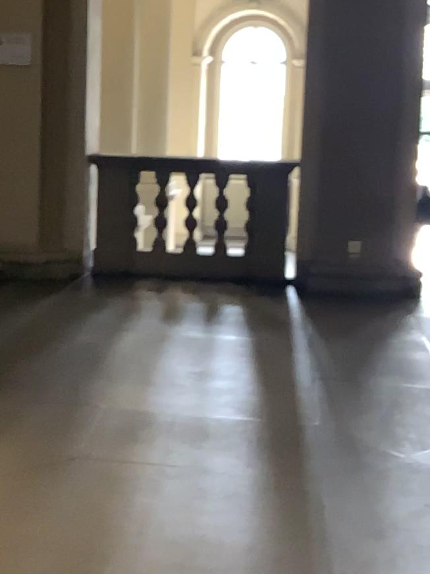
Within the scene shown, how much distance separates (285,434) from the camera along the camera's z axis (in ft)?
15.9

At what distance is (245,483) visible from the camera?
4.25 metres

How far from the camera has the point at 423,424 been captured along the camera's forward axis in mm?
5067

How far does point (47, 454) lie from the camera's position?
4.46 meters

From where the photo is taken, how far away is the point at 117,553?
3586mm

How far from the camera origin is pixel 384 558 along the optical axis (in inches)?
144
